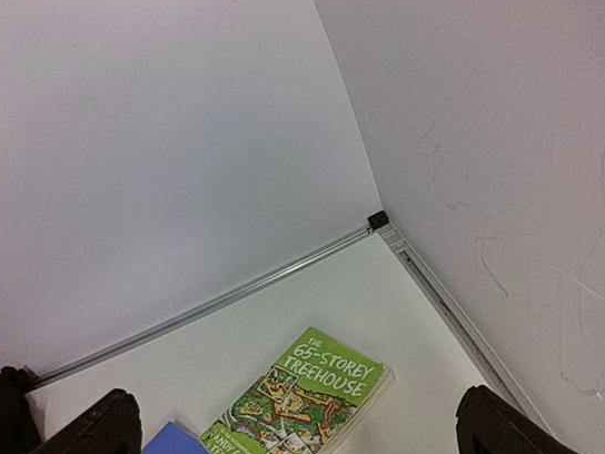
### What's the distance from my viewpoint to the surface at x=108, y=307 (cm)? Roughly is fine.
around 59 cm

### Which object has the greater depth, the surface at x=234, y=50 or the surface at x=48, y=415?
the surface at x=48, y=415

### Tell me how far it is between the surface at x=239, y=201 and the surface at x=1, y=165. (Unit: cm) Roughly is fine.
around 36 cm

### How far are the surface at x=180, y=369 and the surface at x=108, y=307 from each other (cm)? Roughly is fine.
around 18 cm

